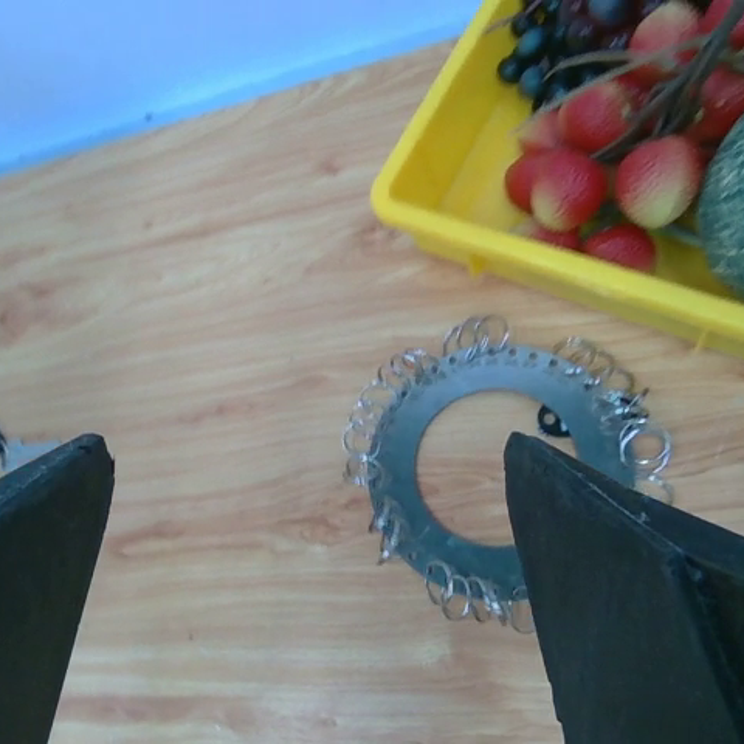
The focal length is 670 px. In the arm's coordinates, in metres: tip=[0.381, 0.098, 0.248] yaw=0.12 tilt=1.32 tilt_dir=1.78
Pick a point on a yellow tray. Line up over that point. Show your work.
Yellow tray: at (439, 194)
Going straight down, the gripper lands at: (452, 575)
Error right in the picture ≈ 0.016 m
Error up in the picture ≈ 0.228 m
Picture right, in the arm's axes = (cos(yaw), sin(yaw)) = (cos(0.12), sin(0.12)) = (0.993, 0.120)
Picture up, in the arm's axes = (-sin(yaw), cos(yaw)) = (-0.120, 0.993)
Move = error right * picture right + error up * picture up = 0.016 * (0.993, 0.120) + 0.228 * (-0.120, 0.993) = (-0.011, 0.228) m
Goal = tip + move = (0.381, 0.098) + (-0.011, 0.228) = (0.370, 0.326) m
Length of the move = sqrt((-0.011)^2 + 0.228^2) = 0.228 m
Already lined up (within 0.02 m)? 0.228 >= 0.02, so no
